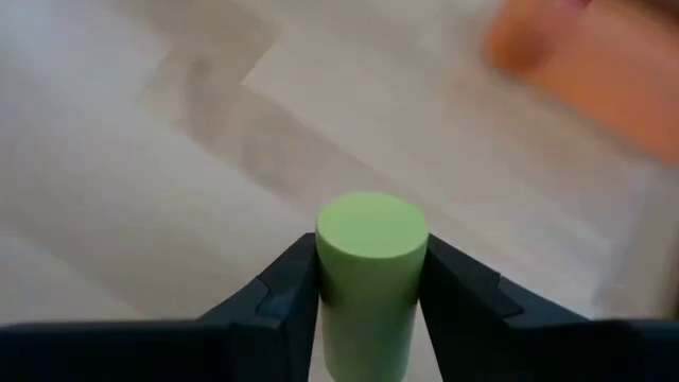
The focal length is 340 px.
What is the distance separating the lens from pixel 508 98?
0.233m

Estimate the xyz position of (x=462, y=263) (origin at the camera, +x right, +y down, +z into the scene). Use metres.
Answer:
(0.029, 0.017, 0.080)

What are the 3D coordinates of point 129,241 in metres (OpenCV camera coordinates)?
(-0.118, 0.029, 0.192)

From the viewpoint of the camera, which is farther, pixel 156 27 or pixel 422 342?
pixel 156 27

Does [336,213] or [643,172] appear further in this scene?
[643,172]

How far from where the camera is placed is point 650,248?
0.220 m

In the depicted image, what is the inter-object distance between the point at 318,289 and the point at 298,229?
0.374 ft

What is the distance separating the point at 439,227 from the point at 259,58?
0.517ft

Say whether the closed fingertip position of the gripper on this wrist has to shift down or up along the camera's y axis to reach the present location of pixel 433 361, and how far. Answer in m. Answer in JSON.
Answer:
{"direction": "down", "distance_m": 0.079}

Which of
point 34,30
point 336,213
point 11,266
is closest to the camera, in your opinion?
point 336,213

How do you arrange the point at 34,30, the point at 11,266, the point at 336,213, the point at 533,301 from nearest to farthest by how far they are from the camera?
the point at 533,301 → the point at 336,213 → the point at 11,266 → the point at 34,30

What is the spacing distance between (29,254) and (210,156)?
0.359 feet

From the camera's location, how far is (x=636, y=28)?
25.2cm

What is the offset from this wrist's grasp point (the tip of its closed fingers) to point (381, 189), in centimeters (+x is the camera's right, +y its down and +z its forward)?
(1.5, -1.9, 10.3)

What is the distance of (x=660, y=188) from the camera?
0.754ft

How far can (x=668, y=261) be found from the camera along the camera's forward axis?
0.720 ft

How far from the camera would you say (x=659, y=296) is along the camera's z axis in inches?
8.43

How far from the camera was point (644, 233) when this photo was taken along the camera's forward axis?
0.222 m

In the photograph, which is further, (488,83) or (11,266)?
(488,83)

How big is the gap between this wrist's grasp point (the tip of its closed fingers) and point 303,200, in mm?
103

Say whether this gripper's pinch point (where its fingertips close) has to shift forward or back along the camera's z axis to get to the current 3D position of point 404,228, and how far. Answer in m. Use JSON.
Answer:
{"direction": "back", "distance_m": 0.022}

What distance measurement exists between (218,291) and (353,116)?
133 millimetres

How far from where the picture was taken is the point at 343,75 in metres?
0.225

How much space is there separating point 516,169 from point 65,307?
27.7 cm

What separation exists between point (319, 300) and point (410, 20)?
213 mm

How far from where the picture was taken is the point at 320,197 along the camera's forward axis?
0.681ft

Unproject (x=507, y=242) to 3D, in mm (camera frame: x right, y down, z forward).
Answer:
(105, 33, 213)
